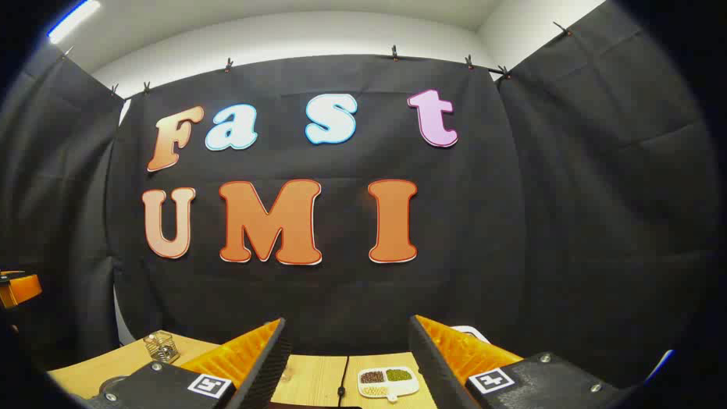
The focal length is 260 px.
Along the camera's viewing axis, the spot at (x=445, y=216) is eighty-two centimetres out.
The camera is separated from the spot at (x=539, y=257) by seventy-five centimetres.
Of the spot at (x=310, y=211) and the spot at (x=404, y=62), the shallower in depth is the spot at (x=310, y=211).
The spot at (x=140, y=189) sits seventy-six centimetres from the camera.
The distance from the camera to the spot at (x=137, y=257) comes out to seventy-two centimetres.
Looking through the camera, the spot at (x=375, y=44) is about one hundred eight centimetres away.
